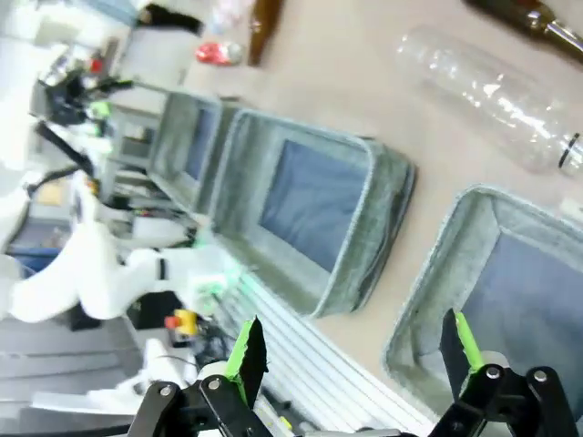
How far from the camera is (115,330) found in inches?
124.76

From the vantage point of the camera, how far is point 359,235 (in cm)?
35.2

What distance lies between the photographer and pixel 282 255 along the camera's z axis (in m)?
0.52

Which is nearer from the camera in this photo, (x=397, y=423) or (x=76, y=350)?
(x=397, y=423)

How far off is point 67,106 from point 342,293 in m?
0.55

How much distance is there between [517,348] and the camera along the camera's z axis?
27.7 centimetres

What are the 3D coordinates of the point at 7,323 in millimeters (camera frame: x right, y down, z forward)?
(-2853, 976, 2426)

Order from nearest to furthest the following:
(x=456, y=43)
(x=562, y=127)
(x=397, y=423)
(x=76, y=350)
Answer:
(x=562, y=127), (x=456, y=43), (x=397, y=423), (x=76, y=350)

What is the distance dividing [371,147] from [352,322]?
24.4 centimetres

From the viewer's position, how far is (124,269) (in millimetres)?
737

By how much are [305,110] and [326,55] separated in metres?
0.10

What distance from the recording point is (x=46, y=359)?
2.44 m

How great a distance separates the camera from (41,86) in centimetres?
43.2

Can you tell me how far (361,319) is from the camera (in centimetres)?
43.3

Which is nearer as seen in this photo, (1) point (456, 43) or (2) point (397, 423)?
(1) point (456, 43)

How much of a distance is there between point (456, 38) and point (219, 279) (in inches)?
30.11

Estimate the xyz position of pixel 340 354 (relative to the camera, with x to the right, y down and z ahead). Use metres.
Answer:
(0.105, 0.248, 0.615)

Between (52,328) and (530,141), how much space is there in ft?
12.54

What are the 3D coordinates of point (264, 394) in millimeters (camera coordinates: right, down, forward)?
(-55, 418, 764)

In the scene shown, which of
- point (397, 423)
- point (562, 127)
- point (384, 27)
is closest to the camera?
point (562, 127)

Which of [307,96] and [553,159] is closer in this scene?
[553,159]

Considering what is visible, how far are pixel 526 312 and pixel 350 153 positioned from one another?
296 mm

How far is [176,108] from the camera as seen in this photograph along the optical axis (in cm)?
72.4
